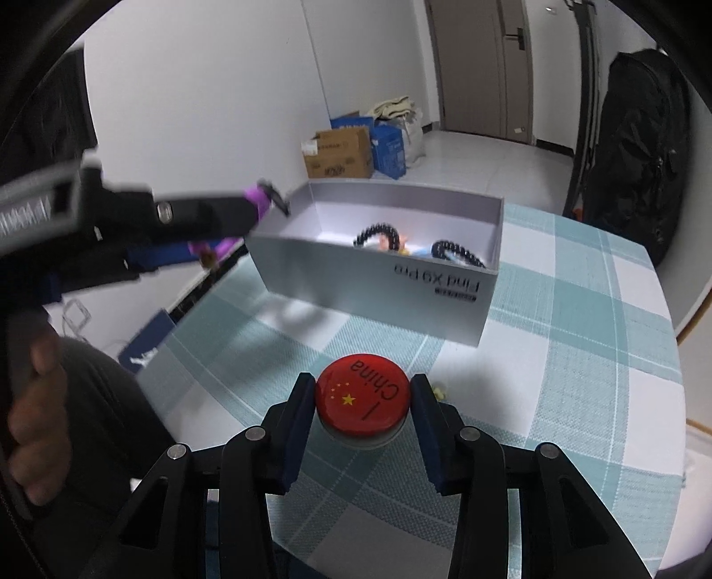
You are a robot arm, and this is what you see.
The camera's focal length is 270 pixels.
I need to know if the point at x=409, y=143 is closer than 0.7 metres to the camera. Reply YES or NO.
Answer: NO
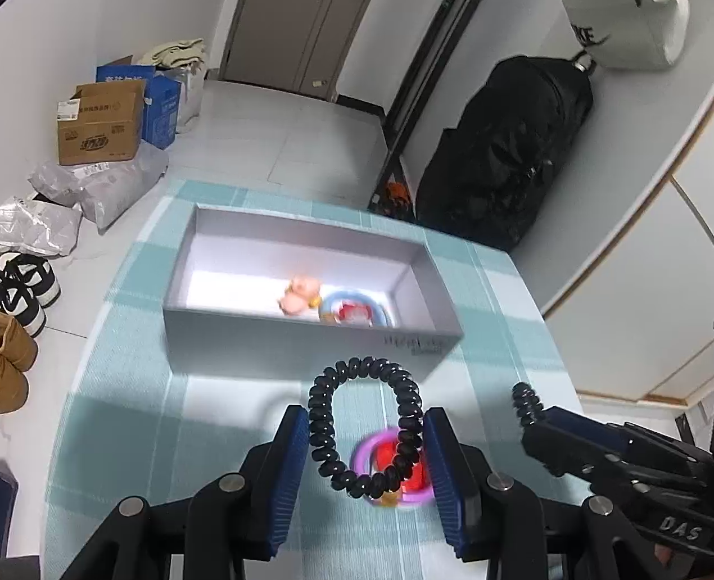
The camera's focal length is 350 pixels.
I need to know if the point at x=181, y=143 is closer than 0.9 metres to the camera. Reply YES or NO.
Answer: NO
